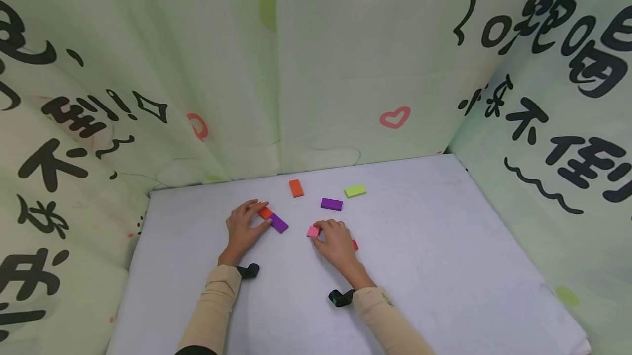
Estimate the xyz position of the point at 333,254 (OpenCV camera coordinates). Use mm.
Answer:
(58, 191, 537)

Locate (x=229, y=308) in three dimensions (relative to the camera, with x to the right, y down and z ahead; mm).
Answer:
(-158, 296, 486)

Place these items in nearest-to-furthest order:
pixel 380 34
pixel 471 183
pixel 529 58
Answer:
pixel 380 34 < pixel 529 58 < pixel 471 183

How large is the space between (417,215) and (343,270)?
0.31 metres

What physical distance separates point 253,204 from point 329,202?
8.50 inches

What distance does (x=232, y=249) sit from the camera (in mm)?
576

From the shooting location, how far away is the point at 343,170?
78.7 centimetres

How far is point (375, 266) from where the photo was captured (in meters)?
0.60

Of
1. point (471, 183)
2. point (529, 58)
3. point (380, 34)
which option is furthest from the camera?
point (471, 183)

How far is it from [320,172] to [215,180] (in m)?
0.33

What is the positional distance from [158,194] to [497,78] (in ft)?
3.34

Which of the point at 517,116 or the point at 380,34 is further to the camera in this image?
the point at 517,116

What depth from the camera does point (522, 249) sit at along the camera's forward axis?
61.8 centimetres

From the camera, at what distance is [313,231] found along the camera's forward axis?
2.106 feet

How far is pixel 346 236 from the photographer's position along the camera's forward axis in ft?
1.95

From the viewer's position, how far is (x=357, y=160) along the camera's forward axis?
77.4cm

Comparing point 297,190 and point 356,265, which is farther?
point 297,190

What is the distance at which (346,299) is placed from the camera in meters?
0.50

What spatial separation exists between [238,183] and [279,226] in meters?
0.22

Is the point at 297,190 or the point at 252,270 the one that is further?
the point at 297,190

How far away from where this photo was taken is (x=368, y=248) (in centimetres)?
63.6

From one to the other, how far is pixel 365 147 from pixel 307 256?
15.27 inches

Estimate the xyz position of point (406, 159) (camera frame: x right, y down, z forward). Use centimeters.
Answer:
(33.3, -6.5, 81.4)
